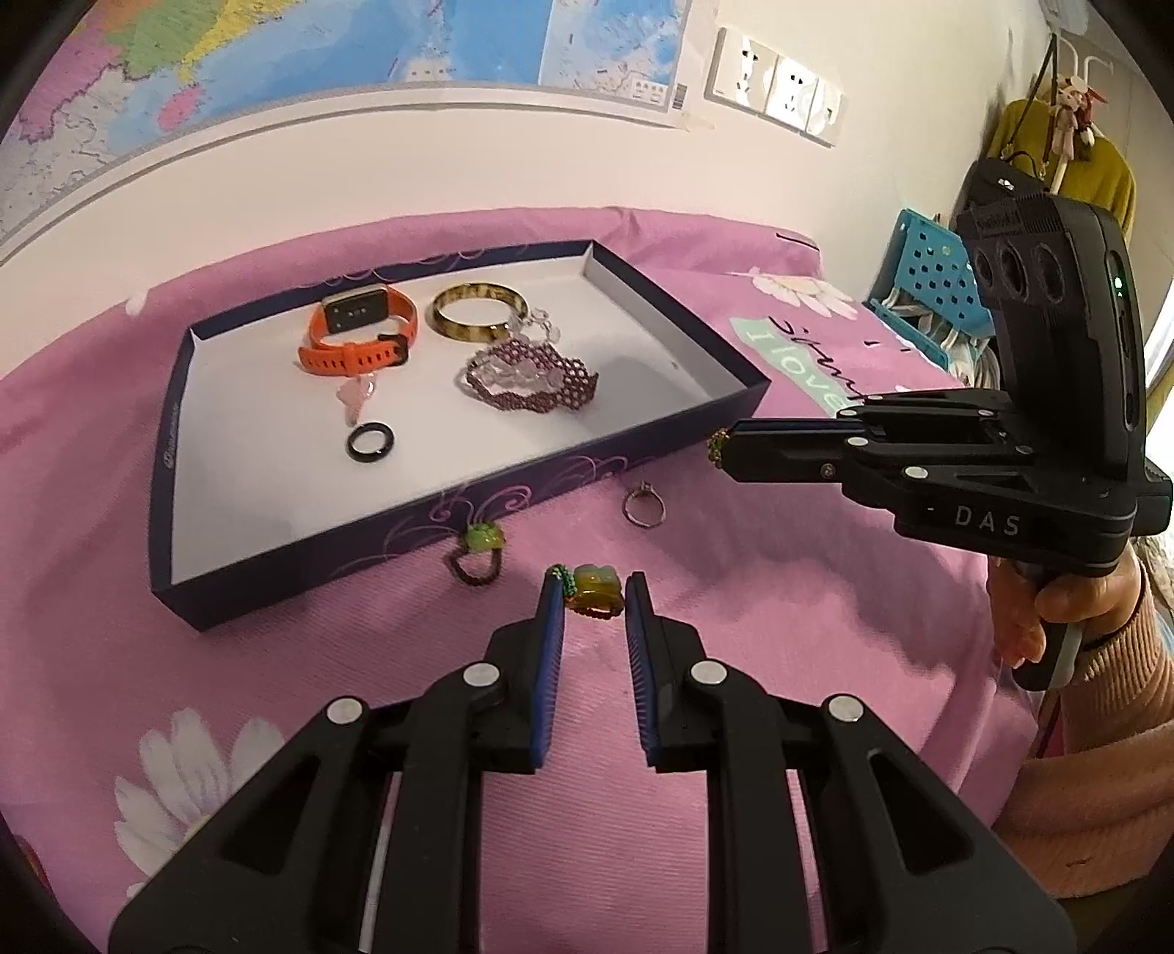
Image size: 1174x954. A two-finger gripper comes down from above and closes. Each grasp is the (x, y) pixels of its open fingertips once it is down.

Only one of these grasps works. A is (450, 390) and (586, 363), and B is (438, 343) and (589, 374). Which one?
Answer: A

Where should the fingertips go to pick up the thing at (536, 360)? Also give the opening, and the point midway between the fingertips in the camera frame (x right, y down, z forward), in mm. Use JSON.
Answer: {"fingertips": [[449, 374], [613, 388]], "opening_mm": 88, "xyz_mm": [-31, -49, 232]}

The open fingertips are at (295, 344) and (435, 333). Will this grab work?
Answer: Yes

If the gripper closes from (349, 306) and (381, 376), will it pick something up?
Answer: No

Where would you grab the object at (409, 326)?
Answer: [[293, 351], [434, 323]]

